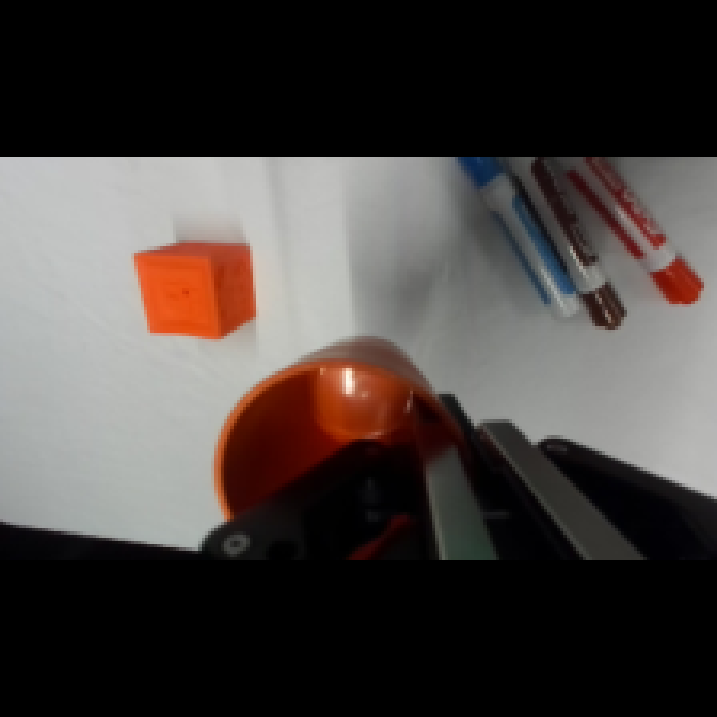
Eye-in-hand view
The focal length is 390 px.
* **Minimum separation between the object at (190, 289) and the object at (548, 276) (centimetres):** 15.2
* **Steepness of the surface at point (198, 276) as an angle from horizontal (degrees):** 4
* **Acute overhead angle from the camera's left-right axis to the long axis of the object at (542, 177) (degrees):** 55
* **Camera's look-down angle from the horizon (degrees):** 63
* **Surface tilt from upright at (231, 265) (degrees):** 1
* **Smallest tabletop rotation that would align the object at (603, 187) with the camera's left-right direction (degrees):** 44
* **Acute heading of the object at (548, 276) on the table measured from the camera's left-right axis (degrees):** 54
